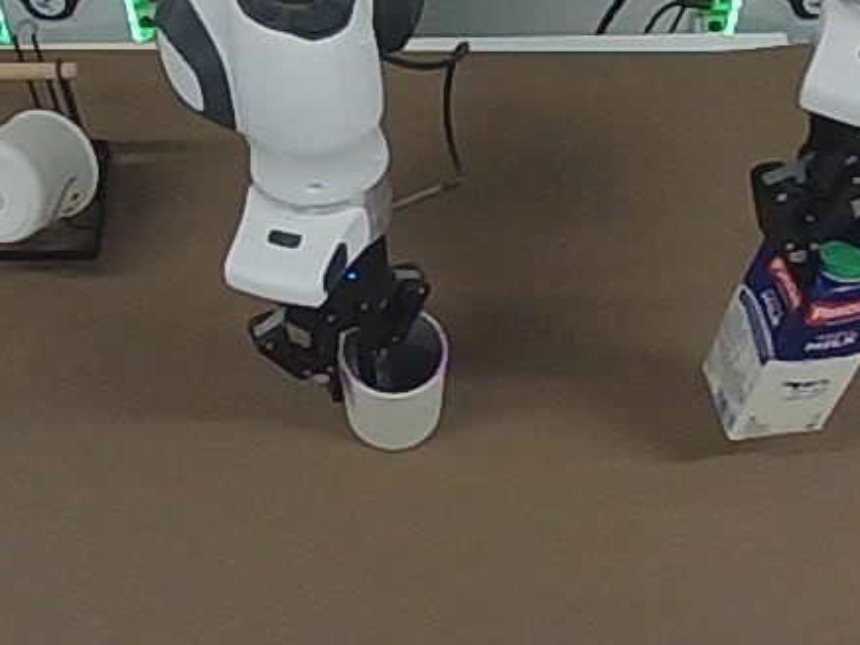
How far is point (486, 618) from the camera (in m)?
0.897
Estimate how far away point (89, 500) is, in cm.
94.7
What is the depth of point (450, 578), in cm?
91.6
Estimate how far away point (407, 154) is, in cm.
116.7
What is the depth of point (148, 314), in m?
1.049
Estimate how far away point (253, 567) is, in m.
0.919
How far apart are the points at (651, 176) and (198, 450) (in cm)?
49.6
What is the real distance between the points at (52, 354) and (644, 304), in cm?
51.2
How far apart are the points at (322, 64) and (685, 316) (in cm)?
50.4
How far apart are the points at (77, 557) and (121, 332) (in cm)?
20.6
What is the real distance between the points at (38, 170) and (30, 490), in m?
0.252
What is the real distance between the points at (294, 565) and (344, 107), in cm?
39.1
